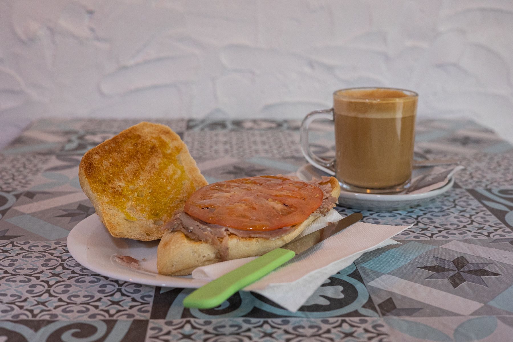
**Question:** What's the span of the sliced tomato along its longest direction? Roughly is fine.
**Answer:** 95 millimetres

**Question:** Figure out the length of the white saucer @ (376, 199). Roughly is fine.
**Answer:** 128 millimetres

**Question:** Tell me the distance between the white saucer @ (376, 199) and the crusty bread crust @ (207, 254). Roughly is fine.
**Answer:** 179 millimetres

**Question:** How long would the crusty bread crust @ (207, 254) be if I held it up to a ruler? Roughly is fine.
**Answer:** 127 millimetres

